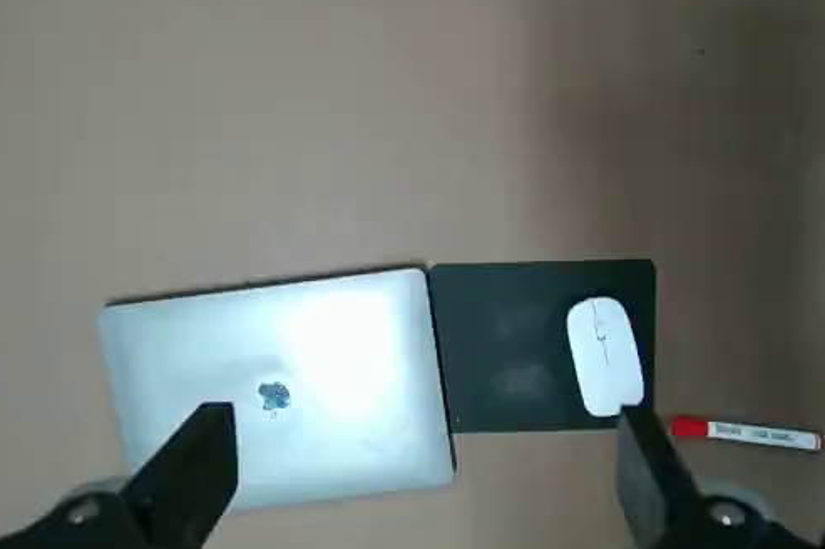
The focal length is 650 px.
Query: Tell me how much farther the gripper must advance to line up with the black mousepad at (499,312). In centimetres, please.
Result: 43 centimetres
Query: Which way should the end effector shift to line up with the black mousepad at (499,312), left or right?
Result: right
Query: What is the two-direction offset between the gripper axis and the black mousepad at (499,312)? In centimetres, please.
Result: 3 centimetres right and 10 centimetres down
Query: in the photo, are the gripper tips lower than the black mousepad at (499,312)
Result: yes
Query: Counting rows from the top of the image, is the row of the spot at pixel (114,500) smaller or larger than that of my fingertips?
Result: larger
